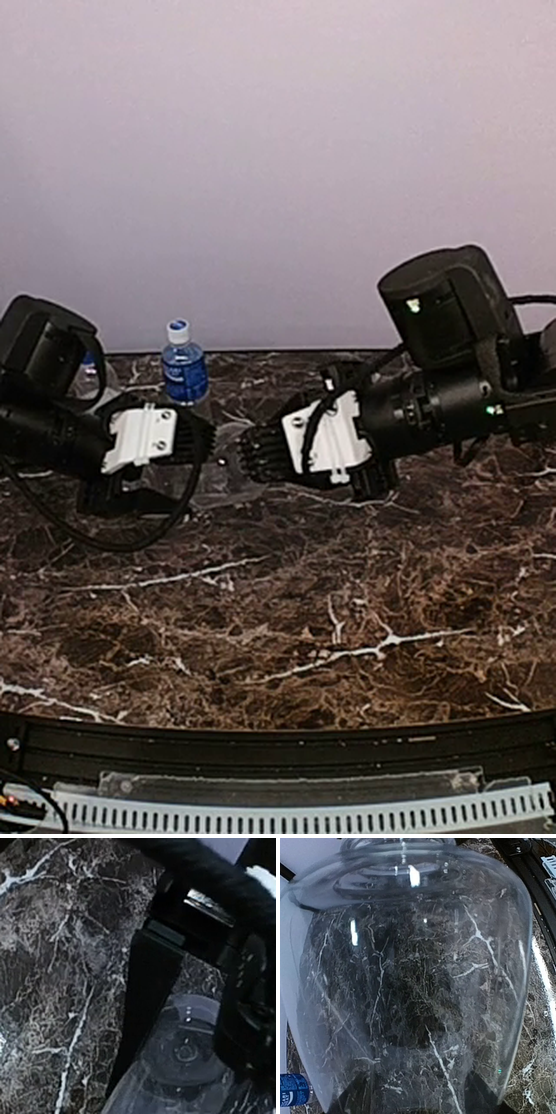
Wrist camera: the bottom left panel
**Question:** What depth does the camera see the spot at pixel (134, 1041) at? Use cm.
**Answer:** 17 centimeters

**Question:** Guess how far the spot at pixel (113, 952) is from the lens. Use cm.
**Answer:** 53 centimeters

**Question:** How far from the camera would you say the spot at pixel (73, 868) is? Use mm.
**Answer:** 536 millimeters

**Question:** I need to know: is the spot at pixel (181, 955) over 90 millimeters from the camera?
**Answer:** yes

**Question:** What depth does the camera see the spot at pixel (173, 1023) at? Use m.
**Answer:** 0.16 meters

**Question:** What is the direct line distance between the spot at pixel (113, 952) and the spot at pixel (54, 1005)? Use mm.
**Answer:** 115 millimeters

